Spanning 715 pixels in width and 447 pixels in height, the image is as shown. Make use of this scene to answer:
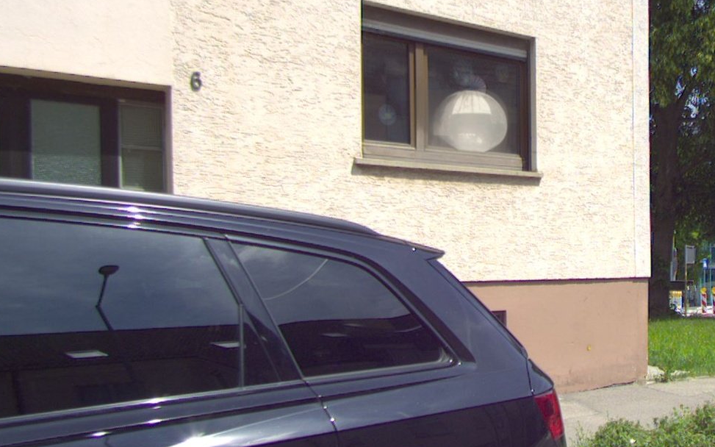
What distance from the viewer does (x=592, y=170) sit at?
7.68 m

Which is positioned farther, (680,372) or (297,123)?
(680,372)

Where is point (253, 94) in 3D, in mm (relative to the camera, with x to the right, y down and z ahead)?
(-790, -982, 6120)

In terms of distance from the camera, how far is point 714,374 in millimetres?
8484

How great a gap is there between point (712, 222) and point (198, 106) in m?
17.8

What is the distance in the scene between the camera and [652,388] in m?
7.51

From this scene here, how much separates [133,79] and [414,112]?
245 centimetres

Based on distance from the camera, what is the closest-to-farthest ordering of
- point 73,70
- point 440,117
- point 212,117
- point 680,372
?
point 73,70 → point 212,117 → point 440,117 → point 680,372

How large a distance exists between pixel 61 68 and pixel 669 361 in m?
6.72

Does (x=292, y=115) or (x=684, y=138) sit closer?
(x=292, y=115)

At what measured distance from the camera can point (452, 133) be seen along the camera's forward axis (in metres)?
7.16

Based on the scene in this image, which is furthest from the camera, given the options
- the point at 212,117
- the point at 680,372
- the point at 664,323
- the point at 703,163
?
the point at 703,163

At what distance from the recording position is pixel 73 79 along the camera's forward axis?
5702 millimetres

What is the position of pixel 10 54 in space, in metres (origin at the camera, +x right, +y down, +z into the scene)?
(-2.27, -1.07, 5.41)

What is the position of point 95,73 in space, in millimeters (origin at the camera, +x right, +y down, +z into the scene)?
(-1810, -1003, 5618)

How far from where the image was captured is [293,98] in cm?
626

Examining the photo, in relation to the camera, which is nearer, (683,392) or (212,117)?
(212,117)

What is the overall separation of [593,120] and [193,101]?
4172mm

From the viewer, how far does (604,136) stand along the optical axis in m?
7.77

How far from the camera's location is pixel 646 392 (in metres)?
7.34

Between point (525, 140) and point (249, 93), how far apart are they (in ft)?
9.51

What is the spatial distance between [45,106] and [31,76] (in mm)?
222

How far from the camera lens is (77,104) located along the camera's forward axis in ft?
18.9
